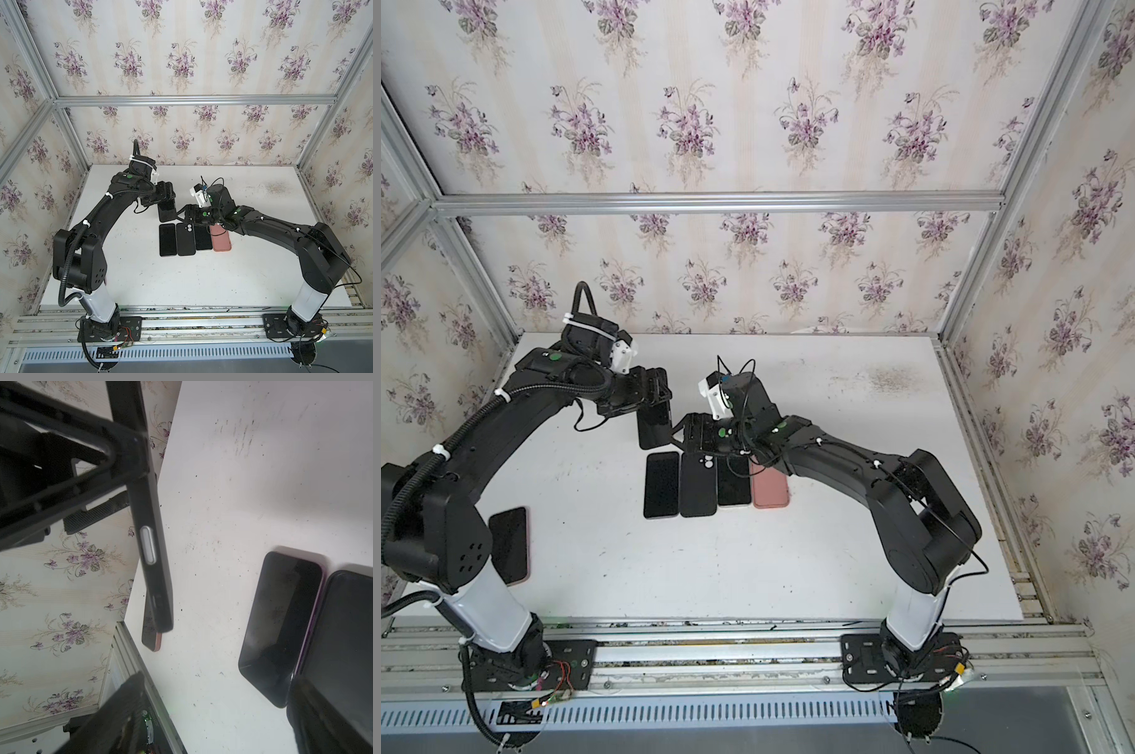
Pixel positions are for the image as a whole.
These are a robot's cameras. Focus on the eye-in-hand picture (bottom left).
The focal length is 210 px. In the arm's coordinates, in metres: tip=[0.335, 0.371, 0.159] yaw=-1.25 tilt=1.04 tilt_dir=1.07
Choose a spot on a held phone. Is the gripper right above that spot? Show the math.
Held phone: at (153, 549)
Going straight down, the gripper lands at: (333, 648)
Gap right in the image ≈ -0.019 m
Gap up in the image ≈ 0.060 m
Image right, in the arm's axes = (cos(yaw), sin(yaw)) = (cos(-1.25), sin(-1.25)) = (0.315, -0.949)
Image up, in the arm's axes = (-sin(yaw), cos(yaw)) = (0.949, 0.315)
Move = gap right × image right + gap up × image up = -0.019 × (0.315, -0.949) + 0.060 × (0.949, 0.315) = (0.051, 0.037) m
Goal = tip + move = (0.335, 0.371) + (0.051, 0.037) = (0.386, 0.408) m
Distance to move = √(0.051² + 0.037²) = 0.063 m
Lined up (within 0.02 m)? 0.063 ≥ 0.02, so no
